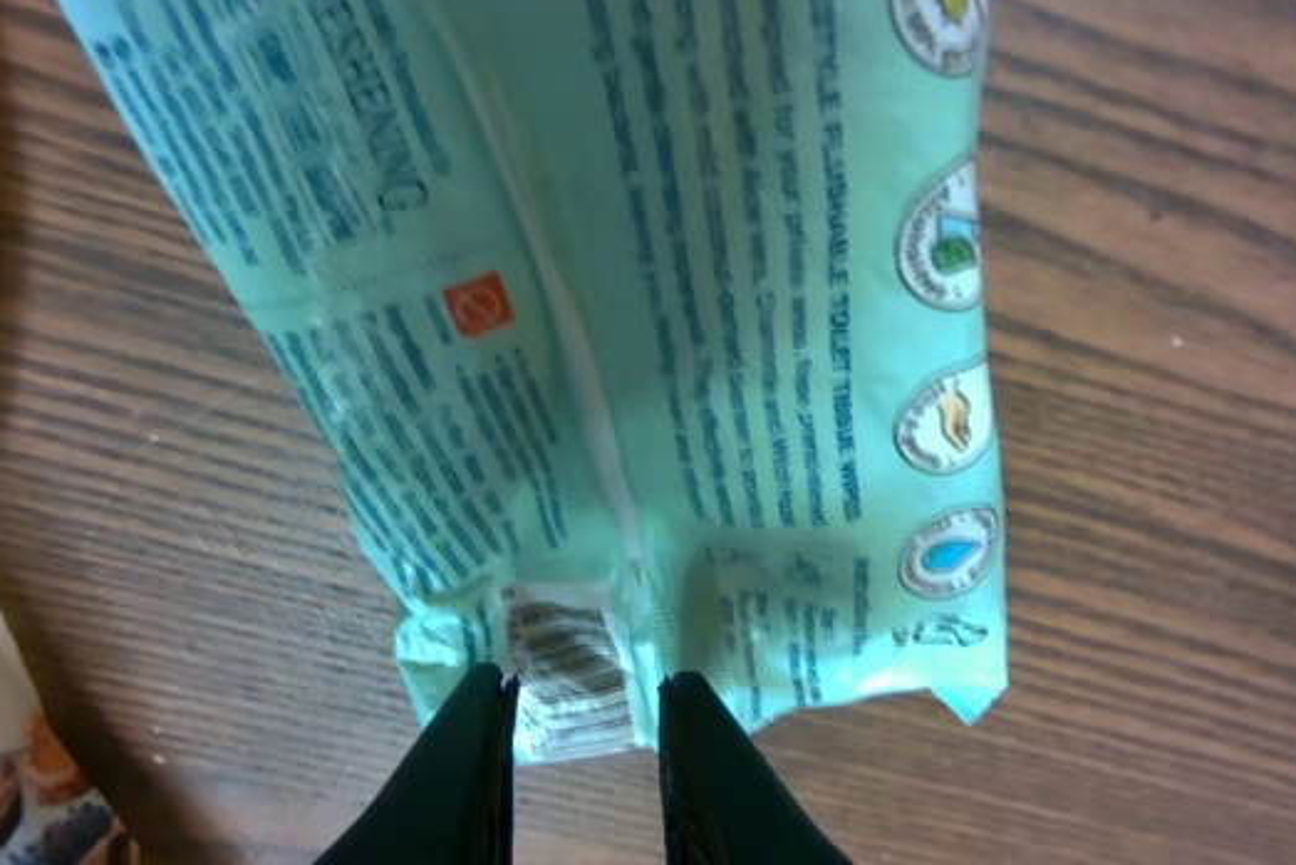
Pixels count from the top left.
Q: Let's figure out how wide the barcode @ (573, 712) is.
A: 1.4 centimetres
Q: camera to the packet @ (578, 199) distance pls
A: 6.4 centimetres
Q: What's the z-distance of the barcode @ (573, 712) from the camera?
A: 10.8 centimetres
